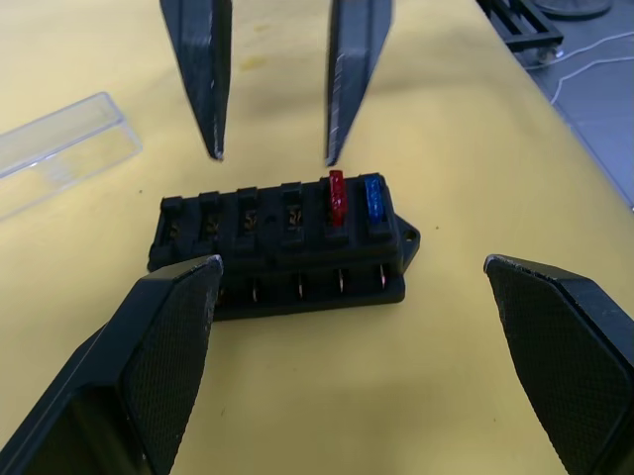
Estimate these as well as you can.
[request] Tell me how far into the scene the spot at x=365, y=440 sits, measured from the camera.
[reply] 12 cm
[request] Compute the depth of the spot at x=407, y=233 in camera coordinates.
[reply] 16 cm
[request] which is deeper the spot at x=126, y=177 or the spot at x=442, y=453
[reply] the spot at x=126, y=177
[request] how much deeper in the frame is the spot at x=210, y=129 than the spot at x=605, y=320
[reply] 4 cm
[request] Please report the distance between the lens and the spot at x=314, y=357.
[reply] 14 cm
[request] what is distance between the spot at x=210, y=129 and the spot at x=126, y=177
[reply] 11 cm
